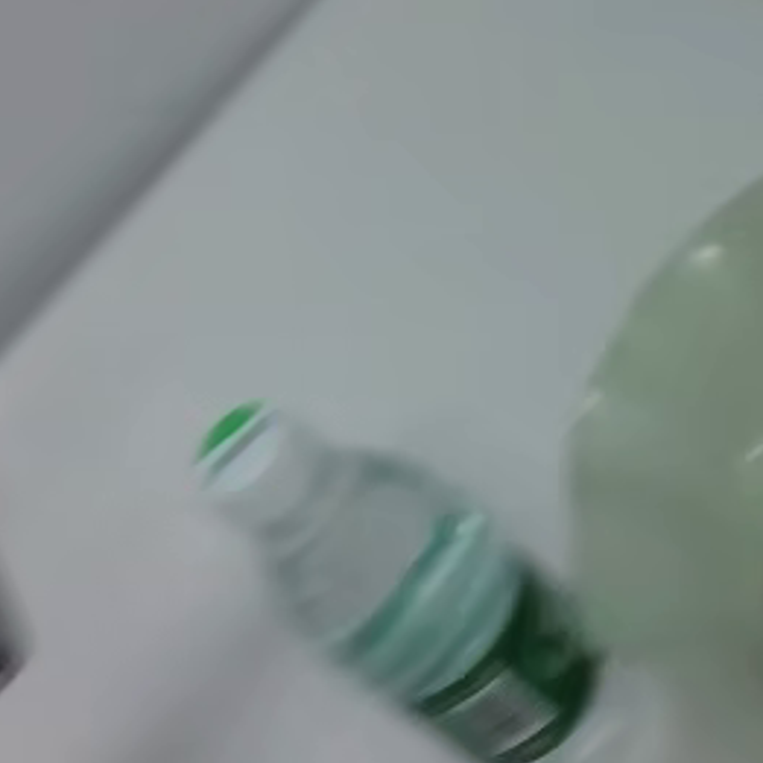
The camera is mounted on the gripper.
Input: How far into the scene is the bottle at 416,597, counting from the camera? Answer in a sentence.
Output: The estimated depth of the bottle at 416,597 from the camera is 19.5 inches.
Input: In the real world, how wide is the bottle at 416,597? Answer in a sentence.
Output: For the bottle at 416,597, the width is 2.3 inches.
